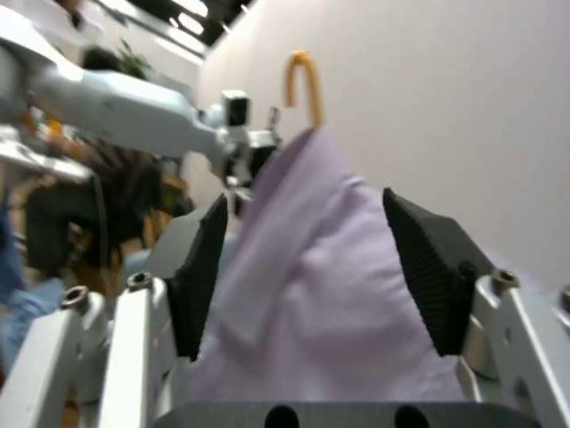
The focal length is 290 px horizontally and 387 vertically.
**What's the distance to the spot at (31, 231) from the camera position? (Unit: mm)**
1462

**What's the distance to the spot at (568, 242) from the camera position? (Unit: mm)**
534

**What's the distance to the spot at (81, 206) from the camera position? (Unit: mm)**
1600

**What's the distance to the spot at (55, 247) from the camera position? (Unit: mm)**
1508

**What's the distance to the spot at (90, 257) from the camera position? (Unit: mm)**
1827

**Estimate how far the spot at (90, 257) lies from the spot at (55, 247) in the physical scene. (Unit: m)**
0.327

